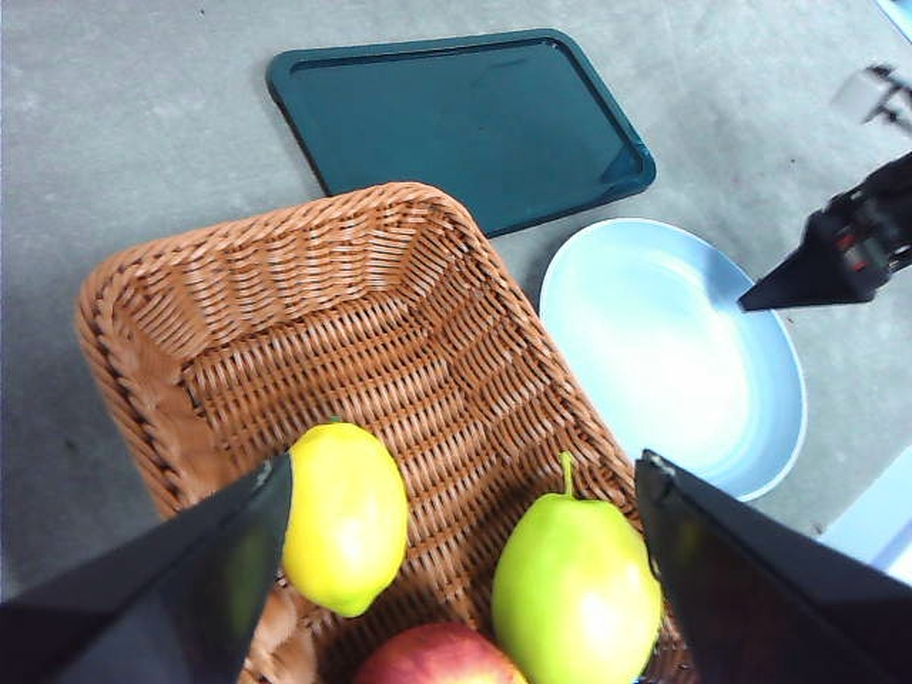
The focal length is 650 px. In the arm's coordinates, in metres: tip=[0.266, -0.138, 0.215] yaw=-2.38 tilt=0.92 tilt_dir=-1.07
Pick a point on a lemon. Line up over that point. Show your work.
Lemon: pixel (344, 552)
Spot straight below the gripper: (346, 590)
Gap right in the picture ≈ -0.004 m
Gap up in the picture ≈ 0.013 m
Picture right, in the arm's axes = (cos(yaw), sin(yaw)) = (cos(-2.38), sin(-2.38)) = (-0.724, -0.690)
Picture up, in the arm's axes = (-sin(yaw), cos(yaw)) = (0.690, -0.724)
Move = gap right * picture right + gap up * picture up = -0.004 * (-0.724, -0.690) + 0.013 * (0.690, -0.724) = (0.012, -0.007) m
Goal = tip + move = (0.266, -0.138) + (0.012, -0.007) = (0.278, -0.145) m
Distance to move = sqrt(0.012^2 + (-0.007)^2) = 0.014 m
Lined up before the move (within 0.02 m)? 0.014 < 0.02, so yes
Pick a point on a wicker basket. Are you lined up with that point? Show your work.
Wicker basket: pixel (365, 307)
Spot straight below the gripper: (346, 590)
Gap right in the picture ≈ 0.003 m
Gap up in the picture ≈ 0.159 m
Picture right, in the arm's axes = (cos(yaw), sin(yaw)) = (cos(-2.38), sin(-2.38)) = (-0.724, -0.690)
Picture up, in the arm's axes = (-sin(yaw), cos(yaw)) = (0.690, -0.724)
Move = gap right * picture right + gap up * picture up = 0.003 * (-0.724, -0.690) + 0.159 * (0.690, -0.724) = (0.108, -0.117) m
Goal = tip + move = (0.266, -0.138) + (0.108, -0.117) = (0.374, -0.255) m
Distance to move = sqrt(0.108^2 + (-0.117)^2) = 0.159 m
Lined up (within 0.02 m)? 0.159 >= 0.02, so no
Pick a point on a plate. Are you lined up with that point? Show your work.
Plate: pixel (691, 378)
Spot straight below the gripper: (346, 590)
Gap right in the picture ≈ 0.235 m
Gap up in the picture ≈ 0.158 m
Picture right, in the arm's axes = (cos(yaw), sin(yaw)) = (cos(-2.38), sin(-2.38)) = (-0.724, -0.690)
Picture up, in the arm's axes = (-sin(yaw), cos(yaw)) = (0.690, -0.724)
Move = gap right * picture right + gap up * picture up = 0.235 * (-0.724, -0.690) + 0.158 * (0.690, -0.724) = (-0.061, -0.277) m
Goal = tip + move = (0.266, -0.138) + (-0.061, -0.277) = (0.205, -0.415) m
Distance to move = sqrt((-0.061)^2 + (-0.277)^2) = 0.284 m
Lined up (within 0.02 m)? 0.284 >= 0.02, so no
